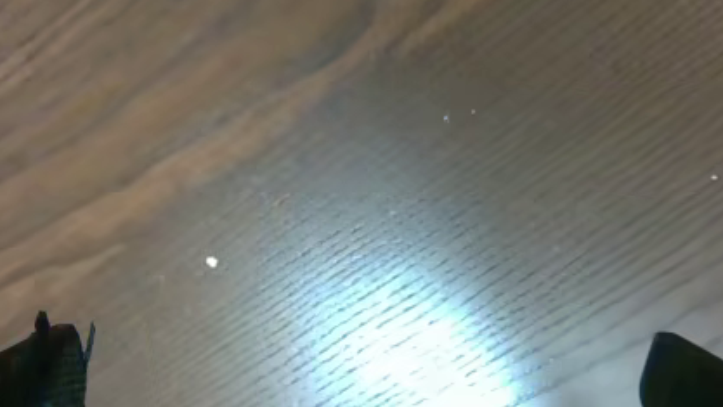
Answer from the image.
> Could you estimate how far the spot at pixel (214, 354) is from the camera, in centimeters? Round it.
25 cm
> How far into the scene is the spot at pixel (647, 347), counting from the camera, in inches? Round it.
10 in
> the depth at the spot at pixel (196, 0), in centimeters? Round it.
21 cm
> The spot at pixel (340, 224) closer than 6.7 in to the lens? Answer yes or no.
no
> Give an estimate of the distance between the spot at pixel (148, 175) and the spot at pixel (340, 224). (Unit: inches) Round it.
3 in
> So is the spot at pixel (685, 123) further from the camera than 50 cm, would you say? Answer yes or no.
no
